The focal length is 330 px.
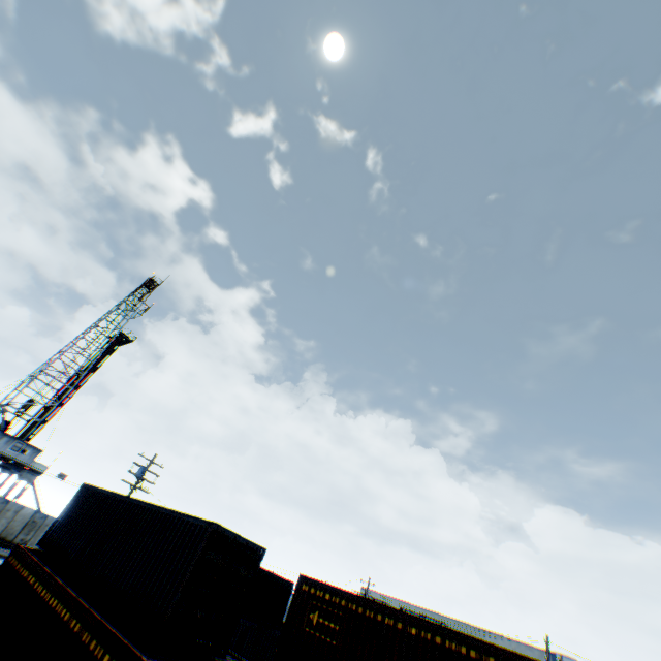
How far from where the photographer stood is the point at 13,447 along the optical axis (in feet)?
113

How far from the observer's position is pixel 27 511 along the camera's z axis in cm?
3186

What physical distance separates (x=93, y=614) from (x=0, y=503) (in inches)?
1301

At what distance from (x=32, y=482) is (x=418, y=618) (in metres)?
43.3

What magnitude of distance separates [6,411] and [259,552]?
138ft

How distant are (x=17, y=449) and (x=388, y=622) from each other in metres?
41.2

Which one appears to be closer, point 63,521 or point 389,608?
point 389,608

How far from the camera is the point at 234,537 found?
11.2m

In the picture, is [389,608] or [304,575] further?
[304,575]

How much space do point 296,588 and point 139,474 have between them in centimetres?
1548

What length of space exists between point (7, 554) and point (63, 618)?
29.7 metres

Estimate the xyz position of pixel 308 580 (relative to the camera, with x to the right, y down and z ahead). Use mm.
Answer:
(-1061, 11971, 15797)

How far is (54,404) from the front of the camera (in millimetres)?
40500

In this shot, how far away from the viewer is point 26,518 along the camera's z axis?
104 ft

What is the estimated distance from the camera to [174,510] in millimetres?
12320

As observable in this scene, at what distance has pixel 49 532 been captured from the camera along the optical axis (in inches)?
641

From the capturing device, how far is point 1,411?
1449 inches

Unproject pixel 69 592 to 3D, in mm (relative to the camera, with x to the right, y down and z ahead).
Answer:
(-8224, 8256, 10422)

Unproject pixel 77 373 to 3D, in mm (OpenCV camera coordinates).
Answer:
(-35386, 6006, 46312)

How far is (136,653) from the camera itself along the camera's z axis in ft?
25.1
